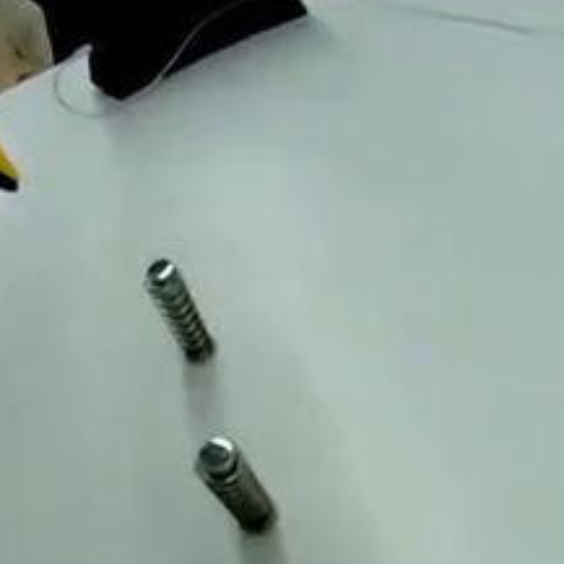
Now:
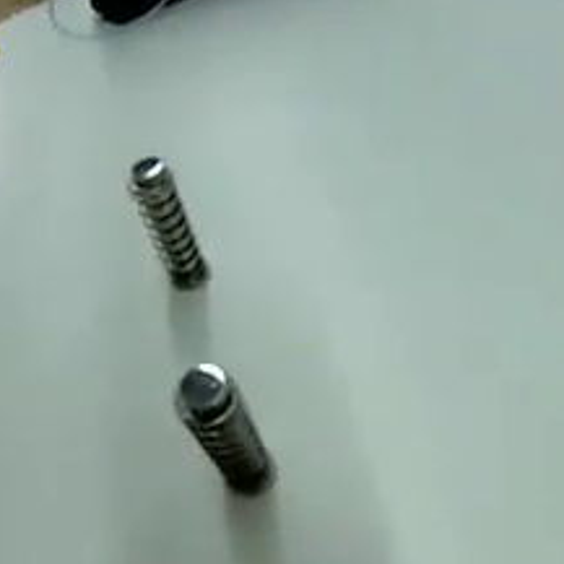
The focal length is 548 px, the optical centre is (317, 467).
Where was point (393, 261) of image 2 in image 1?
[376, 325]
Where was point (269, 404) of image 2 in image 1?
[271, 457]
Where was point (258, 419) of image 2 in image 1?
[262, 473]
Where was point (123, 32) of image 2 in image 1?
[124, 106]
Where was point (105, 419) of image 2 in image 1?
[136, 477]
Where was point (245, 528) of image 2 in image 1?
[256, 562]
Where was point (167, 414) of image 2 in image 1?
[187, 474]
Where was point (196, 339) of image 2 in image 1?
[207, 405]
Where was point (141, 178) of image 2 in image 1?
[155, 278]
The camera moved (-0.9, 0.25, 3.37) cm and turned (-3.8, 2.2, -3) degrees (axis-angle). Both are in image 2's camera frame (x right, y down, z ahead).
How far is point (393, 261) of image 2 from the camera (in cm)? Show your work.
Same point in image 1: (376, 325)
Lens distortion: too large to triangulate
Estimated depth ~ 20.1 cm
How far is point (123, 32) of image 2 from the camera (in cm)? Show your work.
Same point in image 1: (124, 106)
Lens distortion: too large to triangulate
Estimated depth ~ 31.5 cm
